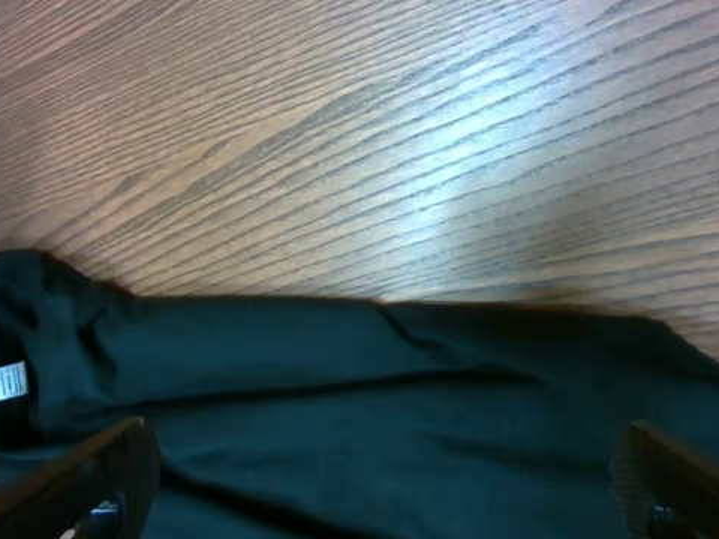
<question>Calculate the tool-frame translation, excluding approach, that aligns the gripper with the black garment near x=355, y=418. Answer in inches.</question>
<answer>0.8 inches left / 5.8 inches down</answer>
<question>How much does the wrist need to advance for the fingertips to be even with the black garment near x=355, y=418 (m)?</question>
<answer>0.173 meters</answer>
